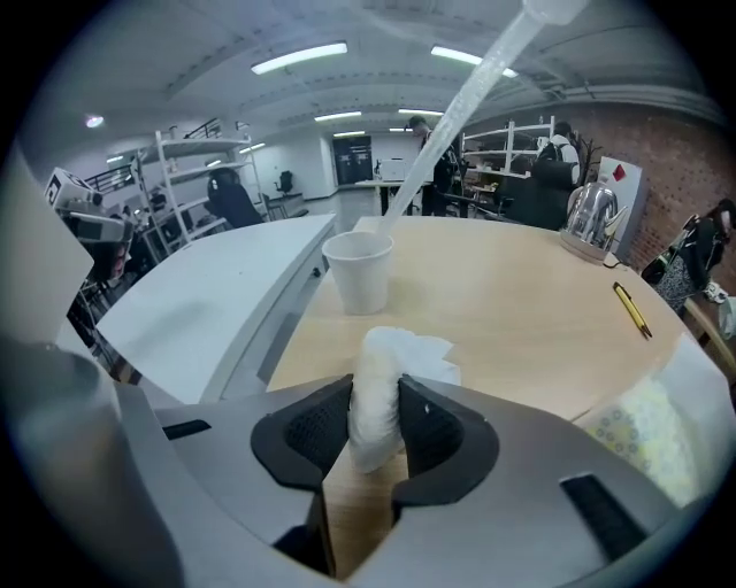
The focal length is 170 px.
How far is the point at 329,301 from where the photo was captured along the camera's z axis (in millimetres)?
209

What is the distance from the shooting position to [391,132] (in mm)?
4129

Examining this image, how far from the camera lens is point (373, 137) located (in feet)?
13.899

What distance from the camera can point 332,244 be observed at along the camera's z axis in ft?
0.582

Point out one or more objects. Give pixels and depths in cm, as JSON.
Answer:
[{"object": "crumpled white tissue", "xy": [376, 392], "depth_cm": 8.8}]

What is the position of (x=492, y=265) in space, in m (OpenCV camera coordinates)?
(0.194, -0.043, 0.257)

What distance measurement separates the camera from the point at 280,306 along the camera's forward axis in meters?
0.255

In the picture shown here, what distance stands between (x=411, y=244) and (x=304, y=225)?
0.331 m

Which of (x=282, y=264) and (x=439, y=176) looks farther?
(x=439, y=176)

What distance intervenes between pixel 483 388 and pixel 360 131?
642.2 cm

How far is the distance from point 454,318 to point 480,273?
11.3 centimetres

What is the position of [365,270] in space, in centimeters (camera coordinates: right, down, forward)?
(-0.9, -1.8, 14.8)

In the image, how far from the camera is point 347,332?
6.69 inches

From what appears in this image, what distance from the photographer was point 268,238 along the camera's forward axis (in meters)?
0.419

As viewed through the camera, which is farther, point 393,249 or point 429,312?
point 393,249

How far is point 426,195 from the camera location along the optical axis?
2.087 m

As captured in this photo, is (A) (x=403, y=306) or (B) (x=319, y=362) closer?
(B) (x=319, y=362)

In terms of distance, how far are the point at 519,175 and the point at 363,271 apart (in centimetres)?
371.8
